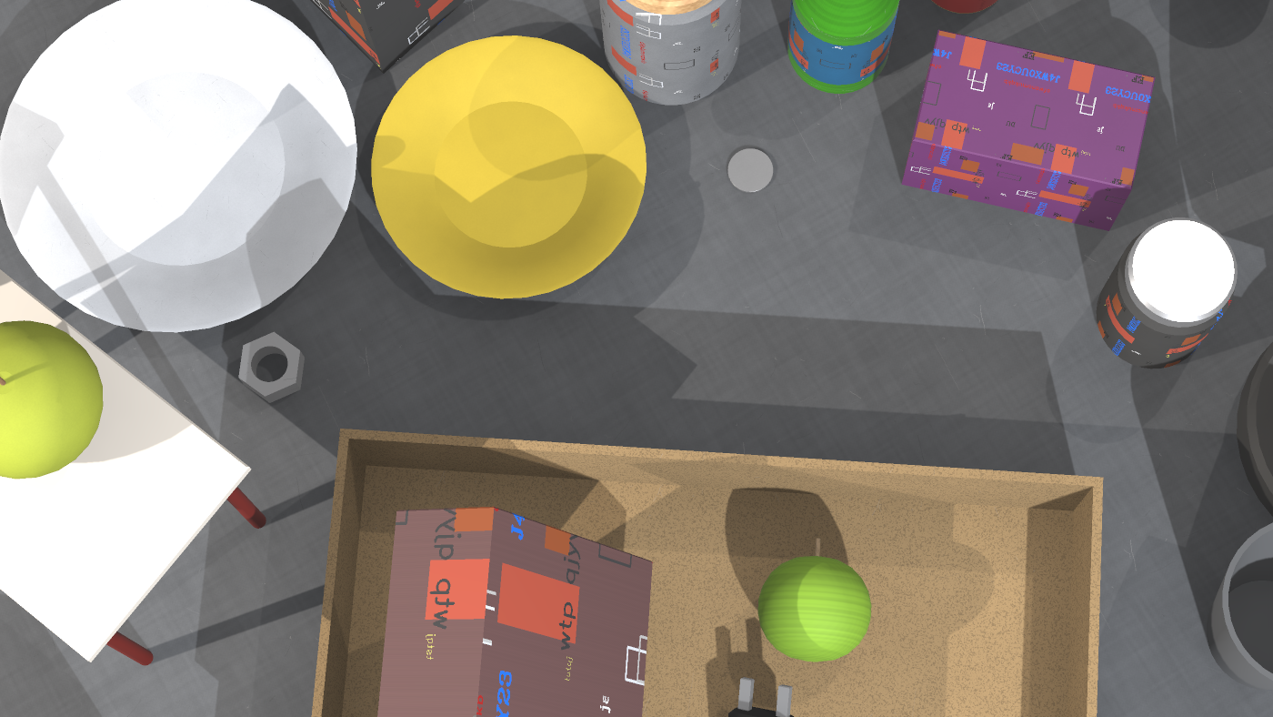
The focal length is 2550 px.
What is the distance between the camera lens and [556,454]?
52.91 inches

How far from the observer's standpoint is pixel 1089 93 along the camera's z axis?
1373 mm

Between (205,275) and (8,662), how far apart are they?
0.784ft

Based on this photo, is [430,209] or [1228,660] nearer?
[1228,660]

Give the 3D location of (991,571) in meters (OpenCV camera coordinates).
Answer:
(0.193, 0.116, 1.389)

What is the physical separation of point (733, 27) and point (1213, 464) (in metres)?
0.357

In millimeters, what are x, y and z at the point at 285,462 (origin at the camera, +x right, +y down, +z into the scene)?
(-195, 58, 1415)

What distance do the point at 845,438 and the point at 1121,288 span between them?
0.576ft

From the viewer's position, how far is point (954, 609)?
4.542 feet

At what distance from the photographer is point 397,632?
4.097 feet

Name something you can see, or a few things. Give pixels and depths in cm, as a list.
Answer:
- coin (750, 170): 144.7 cm
- jar (1167, 292): 132.2 cm

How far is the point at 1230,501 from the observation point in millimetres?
1398

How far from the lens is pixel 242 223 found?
1.445 meters

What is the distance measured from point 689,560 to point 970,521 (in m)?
0.155

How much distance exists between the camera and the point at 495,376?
1.424 meters

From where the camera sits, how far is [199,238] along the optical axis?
1.443 meters

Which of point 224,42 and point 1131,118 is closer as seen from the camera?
point 1131,118
